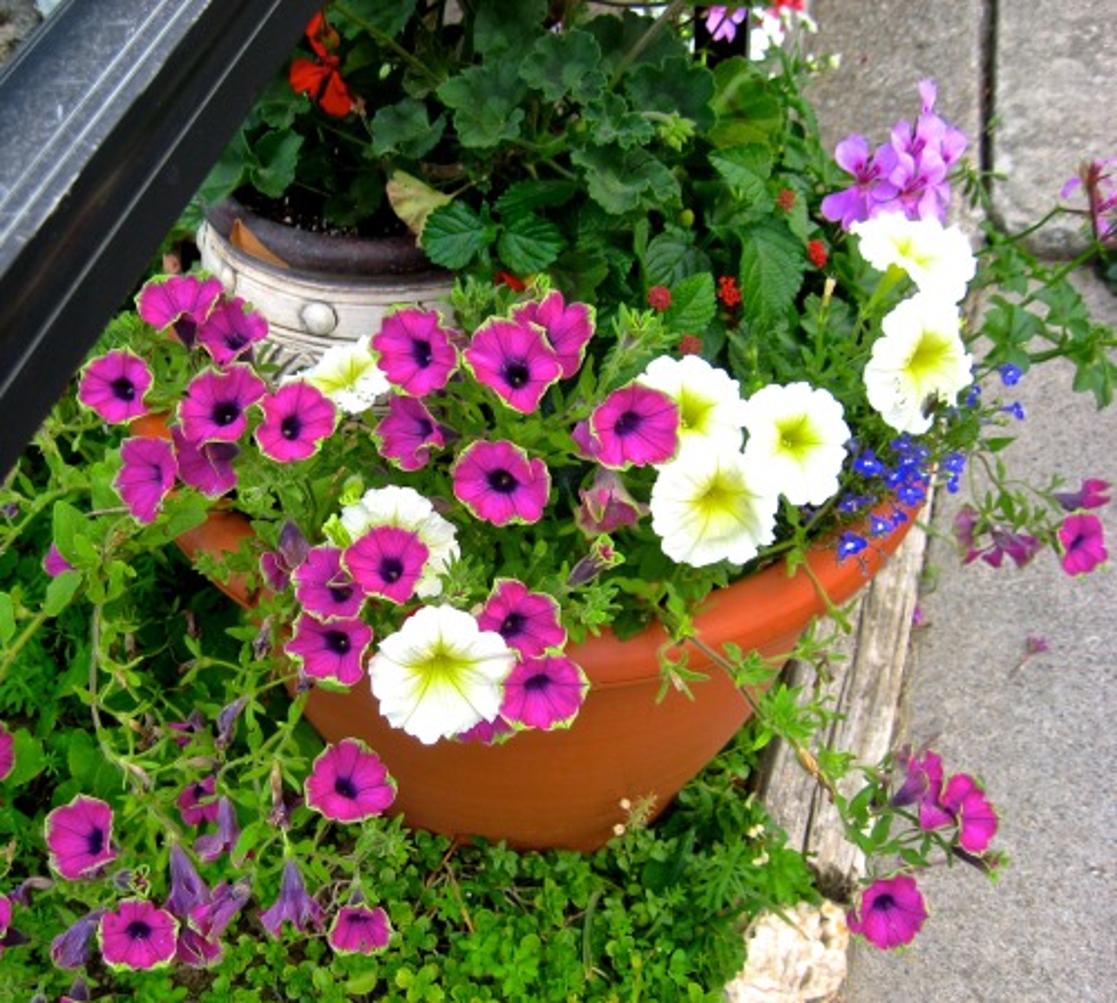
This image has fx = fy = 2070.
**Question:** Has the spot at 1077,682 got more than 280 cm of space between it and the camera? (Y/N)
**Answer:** N.

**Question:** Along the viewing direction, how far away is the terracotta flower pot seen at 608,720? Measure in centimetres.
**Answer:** ~127.7 cm.

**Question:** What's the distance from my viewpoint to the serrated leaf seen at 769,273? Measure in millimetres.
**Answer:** ~1306 mm.

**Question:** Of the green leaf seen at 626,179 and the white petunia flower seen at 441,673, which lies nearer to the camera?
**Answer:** The white petunia flower.

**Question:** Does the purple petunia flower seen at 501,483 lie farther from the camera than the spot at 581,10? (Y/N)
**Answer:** N.

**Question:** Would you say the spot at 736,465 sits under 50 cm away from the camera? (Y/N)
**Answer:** N.

